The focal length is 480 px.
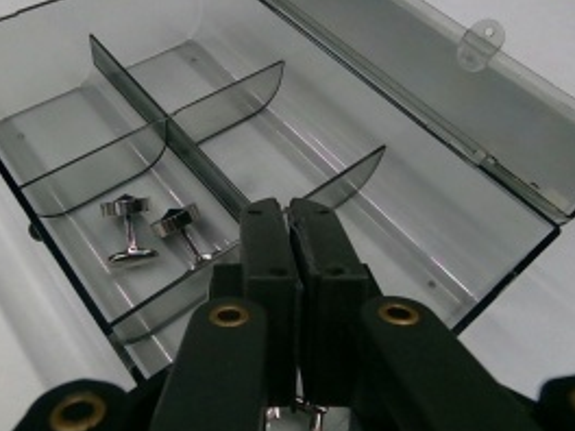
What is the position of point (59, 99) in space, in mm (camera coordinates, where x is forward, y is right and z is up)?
(201, -102, 52)

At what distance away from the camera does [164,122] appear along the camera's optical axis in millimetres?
174

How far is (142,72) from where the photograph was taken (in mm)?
218

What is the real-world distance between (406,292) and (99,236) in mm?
115

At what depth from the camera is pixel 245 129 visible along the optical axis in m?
0.21

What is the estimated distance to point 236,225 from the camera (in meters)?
0.18

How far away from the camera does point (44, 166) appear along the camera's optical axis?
18.2 centimetres

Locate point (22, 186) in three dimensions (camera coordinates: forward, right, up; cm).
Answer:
(14.7, -8.6, 1.0)

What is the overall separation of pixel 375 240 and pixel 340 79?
6.6 cm

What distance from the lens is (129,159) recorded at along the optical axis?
17.5cm

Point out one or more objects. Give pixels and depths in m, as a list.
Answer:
- box (1, 51): 0.169 m

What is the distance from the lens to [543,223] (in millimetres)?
153

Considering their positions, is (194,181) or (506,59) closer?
(194,181)

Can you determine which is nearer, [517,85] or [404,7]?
[517,85]

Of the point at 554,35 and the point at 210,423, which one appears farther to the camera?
the point at 554,35

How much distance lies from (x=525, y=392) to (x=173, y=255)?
0.13 meters

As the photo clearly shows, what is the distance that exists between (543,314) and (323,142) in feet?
0.35

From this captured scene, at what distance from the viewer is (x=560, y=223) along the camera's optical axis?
0.15 m
